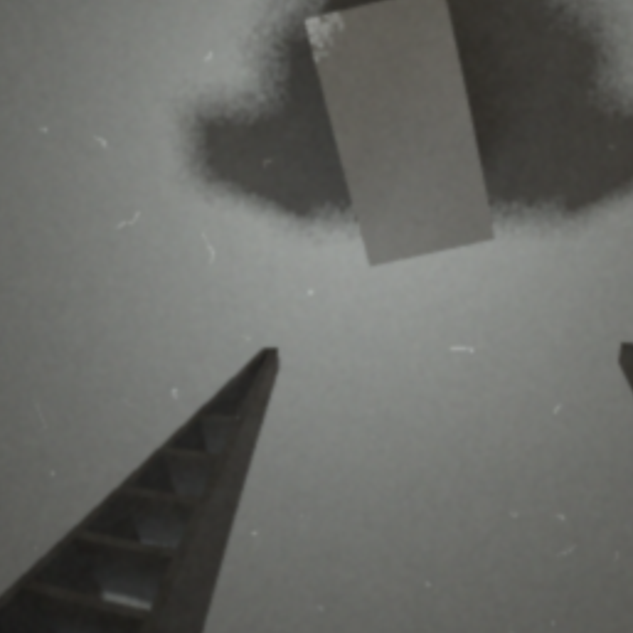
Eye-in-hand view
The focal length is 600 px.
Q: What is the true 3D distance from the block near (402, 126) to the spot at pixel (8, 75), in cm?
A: 13.9 cm
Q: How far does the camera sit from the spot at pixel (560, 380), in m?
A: 0.207 m
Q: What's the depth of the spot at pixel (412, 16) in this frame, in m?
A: 0.118 m
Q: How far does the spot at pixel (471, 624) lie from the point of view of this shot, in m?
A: 0.293 m
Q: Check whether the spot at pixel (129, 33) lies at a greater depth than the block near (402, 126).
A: yes
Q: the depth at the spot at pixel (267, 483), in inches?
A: 9.7 in
